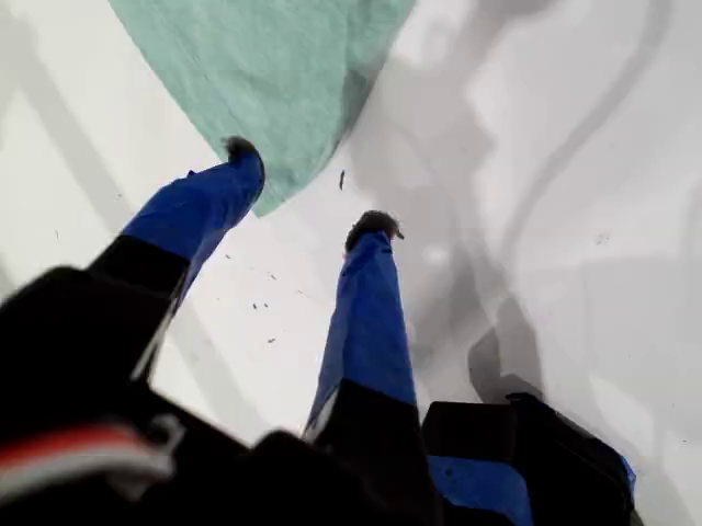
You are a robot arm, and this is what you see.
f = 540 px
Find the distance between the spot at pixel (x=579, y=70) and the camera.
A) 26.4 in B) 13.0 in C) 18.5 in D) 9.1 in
D) 9.1 in
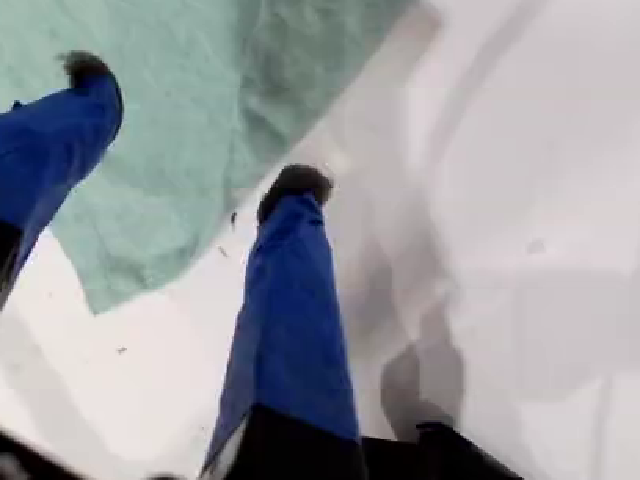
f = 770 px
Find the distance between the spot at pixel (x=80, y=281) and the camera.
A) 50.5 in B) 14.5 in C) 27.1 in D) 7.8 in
B) 14.5 in
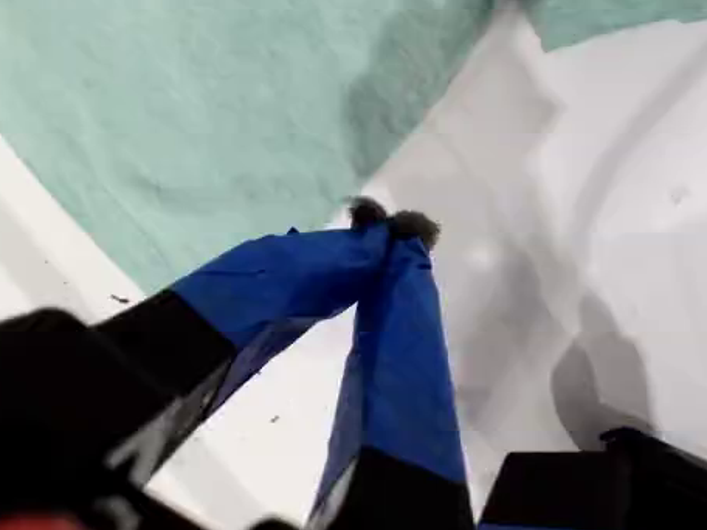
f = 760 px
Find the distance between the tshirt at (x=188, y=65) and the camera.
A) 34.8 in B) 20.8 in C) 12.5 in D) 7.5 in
C) 12.5 in
